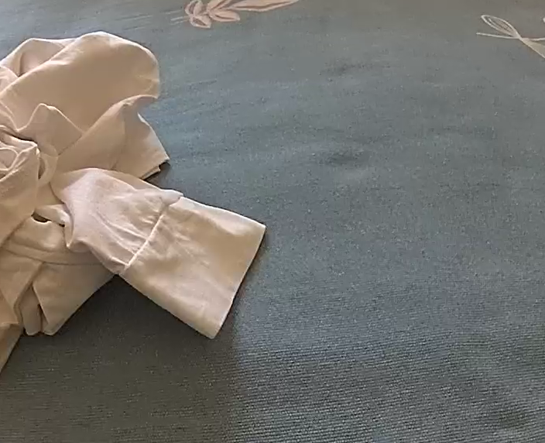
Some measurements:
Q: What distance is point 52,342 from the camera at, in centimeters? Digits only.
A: 26.7
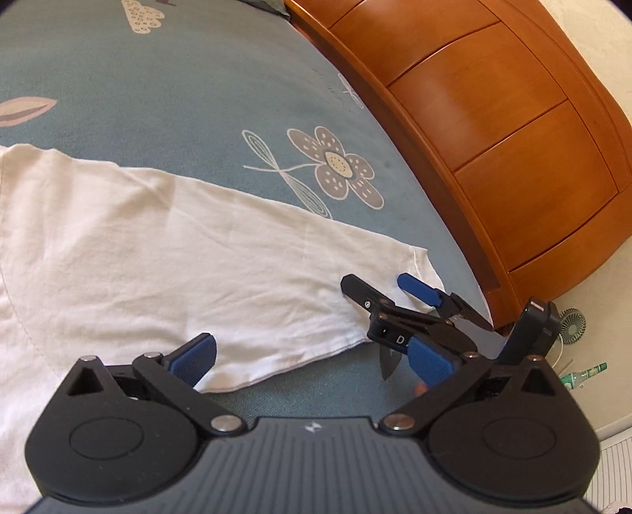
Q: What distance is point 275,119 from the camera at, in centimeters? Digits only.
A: 32.4
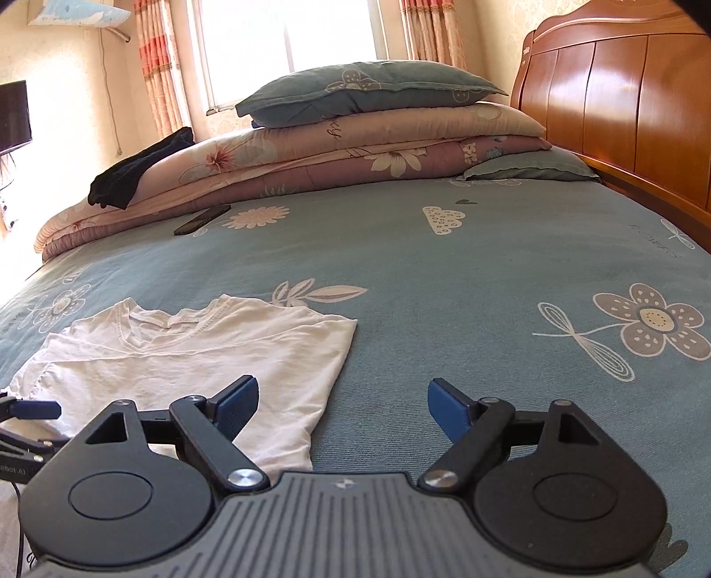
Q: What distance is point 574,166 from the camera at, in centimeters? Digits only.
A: 69.2
